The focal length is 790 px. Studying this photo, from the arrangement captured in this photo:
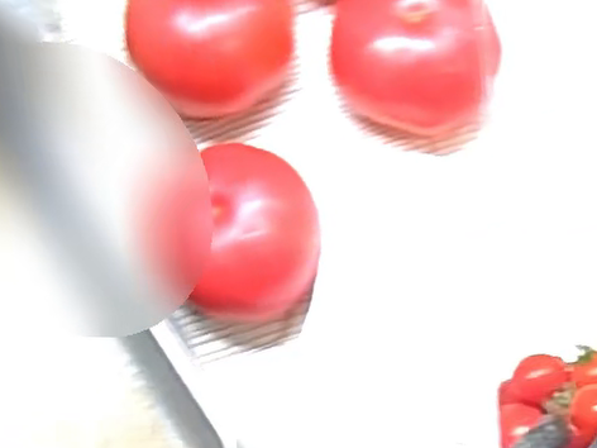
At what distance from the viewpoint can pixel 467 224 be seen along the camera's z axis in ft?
1.42

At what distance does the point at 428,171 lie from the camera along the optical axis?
43.6 cm

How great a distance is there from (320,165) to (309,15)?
0.10 meters

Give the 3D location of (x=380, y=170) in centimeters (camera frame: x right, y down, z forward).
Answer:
(4.5, -2.9, 43.6)

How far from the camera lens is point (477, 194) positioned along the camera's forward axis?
433mm

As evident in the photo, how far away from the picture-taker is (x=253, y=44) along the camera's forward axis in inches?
16.72

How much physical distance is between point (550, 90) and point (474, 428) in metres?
0.19

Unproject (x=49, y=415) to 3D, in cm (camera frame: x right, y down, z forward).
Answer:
(-9.4, 7.3, 30.5)

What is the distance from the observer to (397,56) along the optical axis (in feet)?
1.34

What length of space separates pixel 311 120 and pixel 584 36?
0.16 meters

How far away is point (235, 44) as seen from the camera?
417 mm

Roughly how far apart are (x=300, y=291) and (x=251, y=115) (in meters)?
0.12

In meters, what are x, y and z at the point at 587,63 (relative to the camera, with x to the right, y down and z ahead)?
(0.155, -0.086, 0.423)

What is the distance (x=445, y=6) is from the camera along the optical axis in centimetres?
40.3

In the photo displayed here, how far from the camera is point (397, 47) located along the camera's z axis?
40.8 cm

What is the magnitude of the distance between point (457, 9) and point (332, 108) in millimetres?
98

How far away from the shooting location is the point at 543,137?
1.400 feet

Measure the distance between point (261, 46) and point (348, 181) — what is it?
84mm
